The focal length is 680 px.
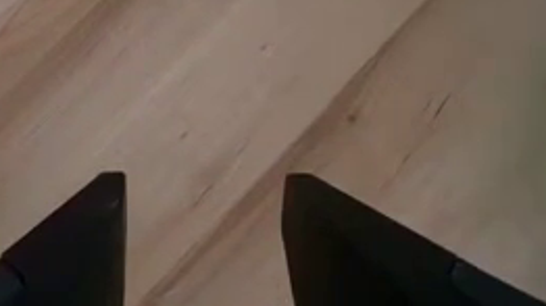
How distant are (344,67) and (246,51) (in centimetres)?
3.7

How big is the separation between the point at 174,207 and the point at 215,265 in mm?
22

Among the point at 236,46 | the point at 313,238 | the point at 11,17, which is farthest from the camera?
the point at 236,46

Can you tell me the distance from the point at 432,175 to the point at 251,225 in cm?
7.1

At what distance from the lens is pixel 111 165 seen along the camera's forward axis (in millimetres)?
202

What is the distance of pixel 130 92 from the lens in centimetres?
20.6

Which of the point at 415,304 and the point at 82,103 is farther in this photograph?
the point at 82,103

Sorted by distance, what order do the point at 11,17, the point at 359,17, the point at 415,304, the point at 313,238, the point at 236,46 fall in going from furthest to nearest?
the point at 359,17, the point at 236,46, the point at 11,17, the point at 313,238, the point at 415,304

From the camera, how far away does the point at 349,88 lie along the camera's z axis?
240 millimetres

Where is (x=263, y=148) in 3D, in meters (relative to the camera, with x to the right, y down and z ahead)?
(-0.004, -0.002, 0.224)

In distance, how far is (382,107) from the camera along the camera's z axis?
24.5 centimetres

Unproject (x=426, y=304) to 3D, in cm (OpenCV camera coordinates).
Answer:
(1.4, 1.4, 7.0)

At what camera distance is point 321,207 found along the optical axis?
0.310 feet

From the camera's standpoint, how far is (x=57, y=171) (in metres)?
0.19

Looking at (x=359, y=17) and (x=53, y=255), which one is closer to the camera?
(x=53, y=255)

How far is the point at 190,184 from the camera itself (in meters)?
0.21

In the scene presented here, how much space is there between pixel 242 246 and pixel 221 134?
1.42 inches

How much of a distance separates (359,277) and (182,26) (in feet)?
0.49

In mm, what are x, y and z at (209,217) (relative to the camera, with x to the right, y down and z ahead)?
(-20, 20, 215)

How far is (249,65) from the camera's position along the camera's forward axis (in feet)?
0.74

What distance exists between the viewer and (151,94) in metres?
0.21

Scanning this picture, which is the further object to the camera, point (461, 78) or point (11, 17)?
point (461, 78)
